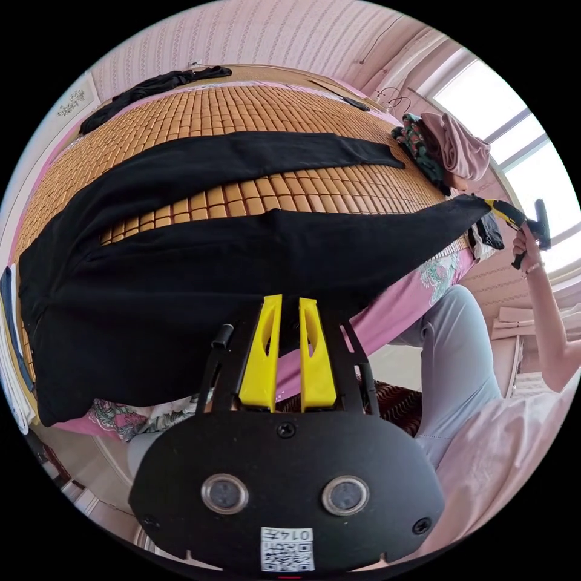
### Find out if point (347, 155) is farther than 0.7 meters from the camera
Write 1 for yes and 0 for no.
0

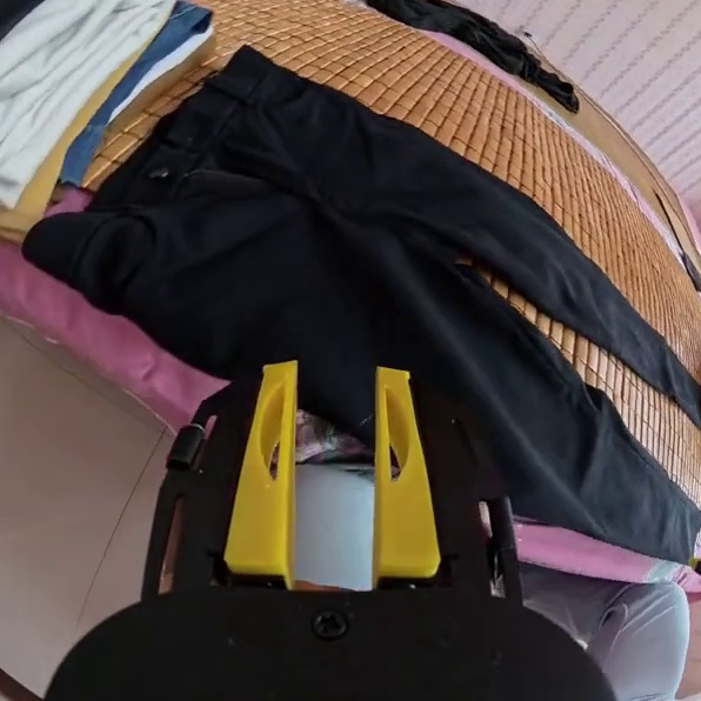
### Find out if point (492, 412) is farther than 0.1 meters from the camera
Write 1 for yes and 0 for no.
1

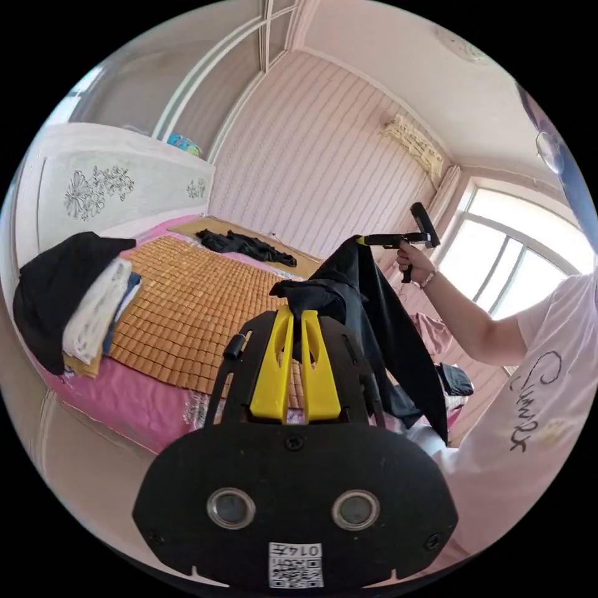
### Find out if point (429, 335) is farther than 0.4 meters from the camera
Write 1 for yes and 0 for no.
1

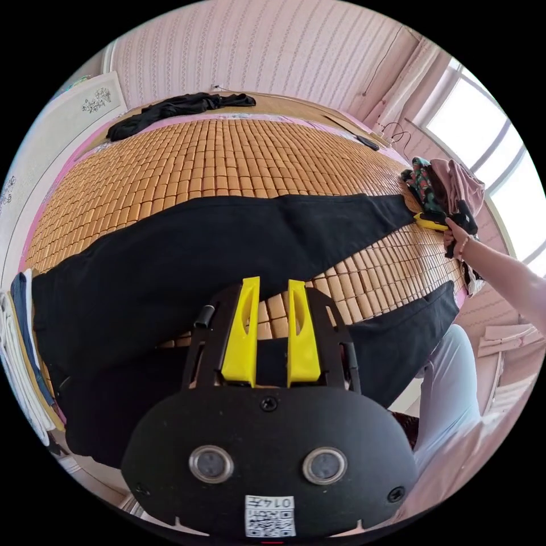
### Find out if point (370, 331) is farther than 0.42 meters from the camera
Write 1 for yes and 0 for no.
0

